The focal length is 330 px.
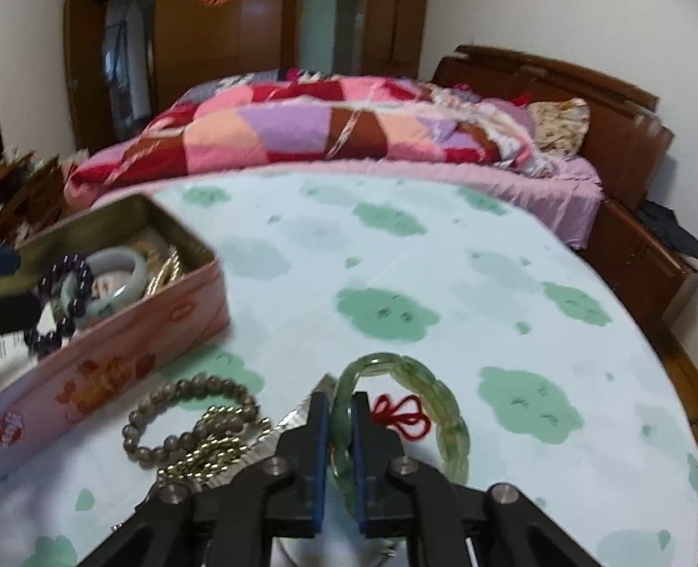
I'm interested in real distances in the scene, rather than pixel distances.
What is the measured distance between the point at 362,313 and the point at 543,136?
5.138 feet

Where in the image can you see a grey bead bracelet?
(184,414)

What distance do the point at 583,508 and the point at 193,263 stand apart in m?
0.282

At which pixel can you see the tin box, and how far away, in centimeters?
[93, 366], 12.2 centimeters

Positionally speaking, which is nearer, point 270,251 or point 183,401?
point 183,401

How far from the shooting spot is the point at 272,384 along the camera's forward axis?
163 mm

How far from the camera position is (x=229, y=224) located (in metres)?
0.280

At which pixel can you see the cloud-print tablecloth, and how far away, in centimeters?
[399,253], 26.1 centimeters

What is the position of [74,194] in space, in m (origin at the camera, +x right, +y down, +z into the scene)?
(-0.759, -0.278, 0.662)

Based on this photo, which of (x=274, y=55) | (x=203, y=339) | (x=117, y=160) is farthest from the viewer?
(x=274, y=55)

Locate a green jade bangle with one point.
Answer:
[407,382]

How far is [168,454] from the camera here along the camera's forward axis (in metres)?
0.119

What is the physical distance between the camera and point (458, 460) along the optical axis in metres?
0.113

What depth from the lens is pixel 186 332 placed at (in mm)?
167

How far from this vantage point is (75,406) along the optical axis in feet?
0.386

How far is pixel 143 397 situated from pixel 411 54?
3772 millimetres

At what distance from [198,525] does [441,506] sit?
57mm

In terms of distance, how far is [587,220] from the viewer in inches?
45.39

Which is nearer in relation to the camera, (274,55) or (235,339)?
(235,339)

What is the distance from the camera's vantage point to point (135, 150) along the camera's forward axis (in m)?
0.724

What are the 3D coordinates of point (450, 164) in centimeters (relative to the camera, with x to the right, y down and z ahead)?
(32.6, -38.9, 98.2)

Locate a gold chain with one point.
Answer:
(217, 441)
